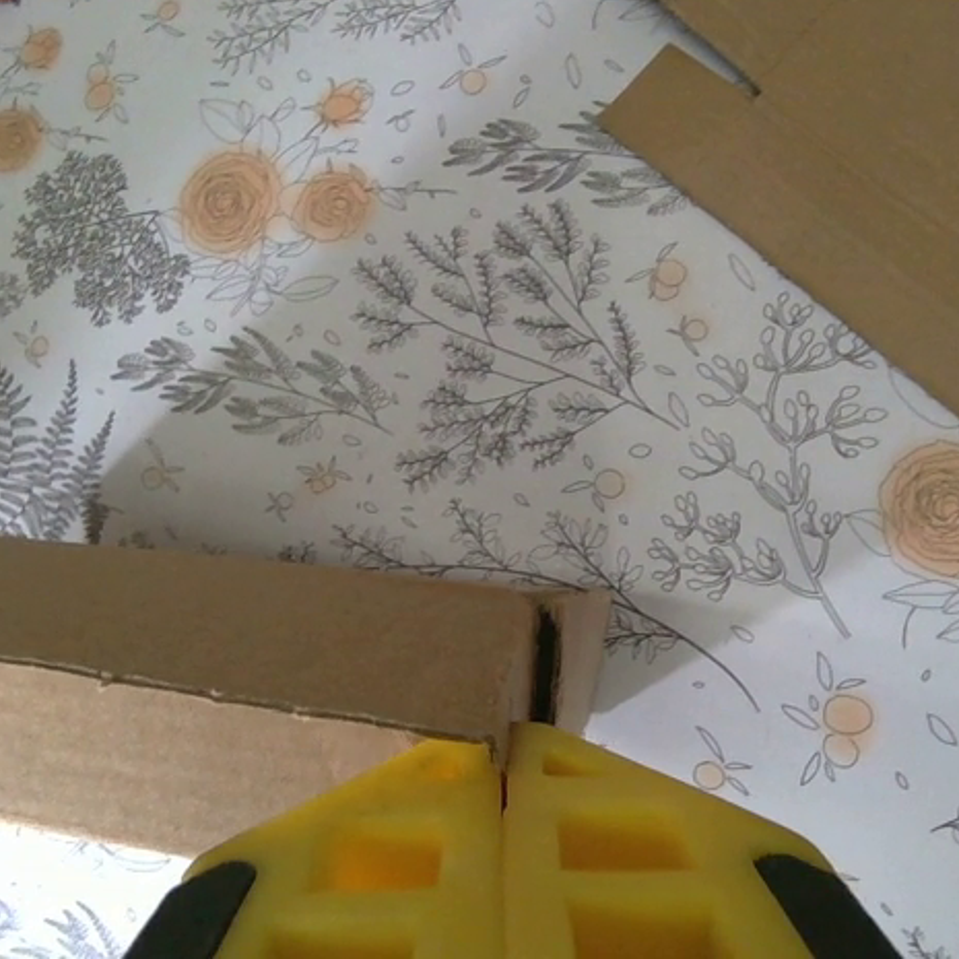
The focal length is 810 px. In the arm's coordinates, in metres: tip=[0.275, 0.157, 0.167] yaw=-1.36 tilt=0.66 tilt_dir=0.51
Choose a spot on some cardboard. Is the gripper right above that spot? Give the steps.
Cardboard: at (929, 149)
Going straight down, the gripper lands at: (612, 674)
Gap right in the picture ≈ 0.101 m
Gap up in the picture ≈ 0.151 m
Picture right, in the arm's axes = (cos(yaw), sin(yaw)) = (cos(-1.36), sin(-1.36)) = (0.209, -0.978)
Picture up, in the arm's axes = (-sin(yaw), cos(yaw)) = (0.978, 0.209)
Move = gap right * picture right + gap up * picture up = 0.101 * (0.209, -0.978) + 0.151 * (0.978, 0.209) = (0.169, -0.067) m
Goal = tip + move = (0.275, 0.157) + (0.169, -0.067) = (0.444, 0.090) m
Length of the move = sqrt(0.169^2 + (-0.067)^2) = 0.182 m
Lined up (within 0.02 m)? 0.182 >= 0.02, so no
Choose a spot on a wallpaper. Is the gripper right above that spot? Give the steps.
Wallpaper: at (265, 262)
Going straight down, the gripper lands at: (612, 674)
Gap right in the picture ≈ -0.117 m
Gap up in the picture ≈ 0.144 m
Picture right, in the arm's axes = (cos(yaw), sin(yaw)) = (cos(-1.36), sin(-1.36)) = (0.209, -0.978)
Picture up, in the arm's axes = (-sin(yaw), cos(yaw)) = (0.978, 0.209)
Move = gap right * picture right + gap up * picture up = -0.117 * (0.209, -0.978) + 0.144 * (0.978, 0.209) = (0.116, 0.145) m
Goal = tip + move = (0.275, 0.157) + (0.116, 0.145) = (0.391, 0.302) m
Length of the move = sqrt(0.116^2 + 0.145^2) = 0.186 m
Lined up (within 0.02 m)? 0.186 >= 0.02, so no
